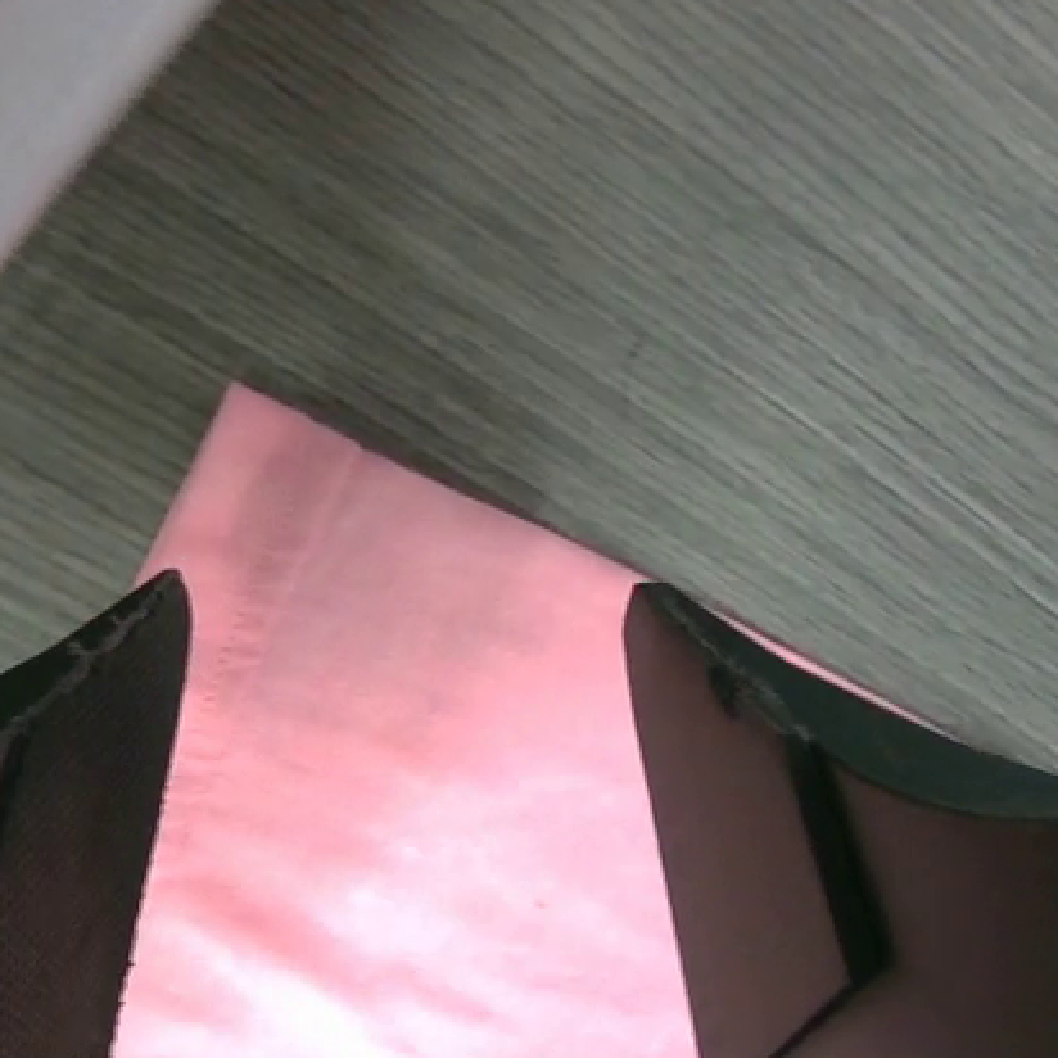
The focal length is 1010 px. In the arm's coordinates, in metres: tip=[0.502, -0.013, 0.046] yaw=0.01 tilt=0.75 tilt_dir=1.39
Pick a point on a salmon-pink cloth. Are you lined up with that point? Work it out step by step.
Salmon-pink cloth: pixel (404, 894)
Spot straight below the gripper: (389, 564)
Offset right in the image ~ 0.003 m
Offset up in the image ~ -0.064 m
Image right, in the arm's axes = (cos(yaw), sin(yaw)) = (cos(0.01), sin(0.01)) = (1.000, 0.010)
Image up, in the arm's axes = (-sin(yaw), cos(yaw)) = (-0.010, 1.000)
Move = offset right * image right + offset up * image up = 0.003 * (1.000, 0.010) + (-0.064) * (-0.010, 1.000) = (0.004, -0.064) m
Target = tip + move = (0.502, -0.013) + (0.004, -0.064) = (0.506, -0.077) m
Length of the move = sqrt(0.004**2 + (-0.064)**2) = 0.064 m
Lined up (within 0.02 m)? 0.064 >= 0.02, so no
